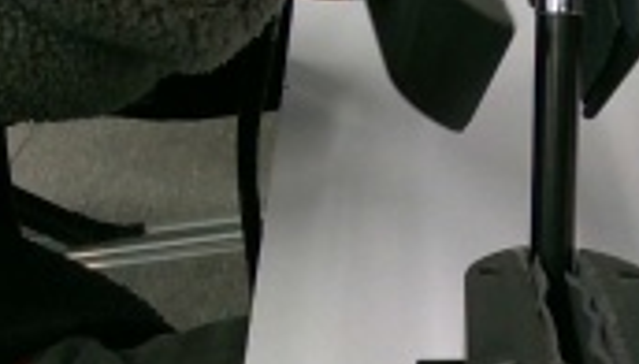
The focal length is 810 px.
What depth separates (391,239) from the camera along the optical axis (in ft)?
0.802

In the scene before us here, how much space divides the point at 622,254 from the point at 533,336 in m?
0.148

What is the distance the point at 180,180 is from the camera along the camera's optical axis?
4.702ft

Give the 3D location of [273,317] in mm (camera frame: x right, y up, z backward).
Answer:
(-12, -38, -230)

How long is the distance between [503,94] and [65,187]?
1310 mm

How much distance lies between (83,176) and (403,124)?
1.300 m

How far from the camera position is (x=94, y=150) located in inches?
62.14

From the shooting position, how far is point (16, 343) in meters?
0.380

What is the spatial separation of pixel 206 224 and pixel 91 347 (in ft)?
3.119

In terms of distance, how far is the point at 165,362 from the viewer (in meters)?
0.355

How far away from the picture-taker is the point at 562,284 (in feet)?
0.326

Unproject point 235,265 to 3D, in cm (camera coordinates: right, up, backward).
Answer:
(-11.9, -12.7, -124.3)

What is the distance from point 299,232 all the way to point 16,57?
9.8 centimetres

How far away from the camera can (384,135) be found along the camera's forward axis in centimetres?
29.0

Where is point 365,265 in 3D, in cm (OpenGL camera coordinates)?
(1.4, -2.5, -23.8)

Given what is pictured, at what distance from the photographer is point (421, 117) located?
0.961 feet

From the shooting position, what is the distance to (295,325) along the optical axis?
226 mm
